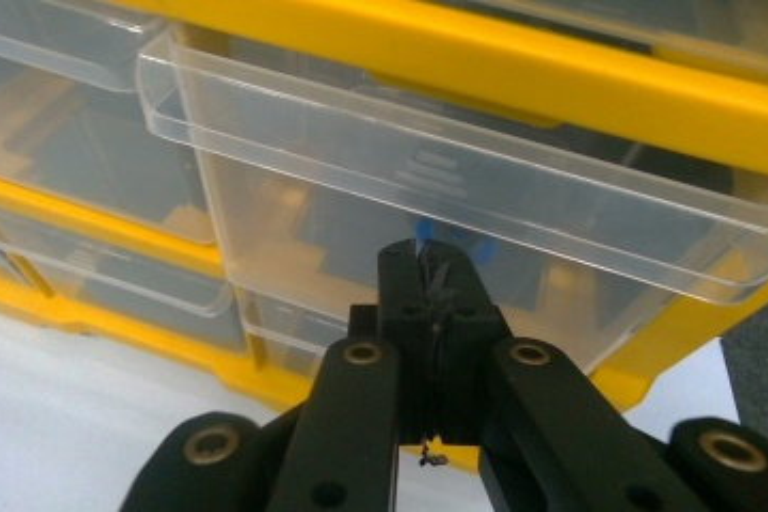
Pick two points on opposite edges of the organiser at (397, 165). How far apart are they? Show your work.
Actual size ~ 12.5 cm
Edges: (200, 156), (740, 299)
Size in pixels = sqrt((740 - 200)**2 + (299 - 156)**2) = 559 px
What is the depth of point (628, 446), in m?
0.05
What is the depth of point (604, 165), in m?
0.09
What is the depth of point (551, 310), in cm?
12.6
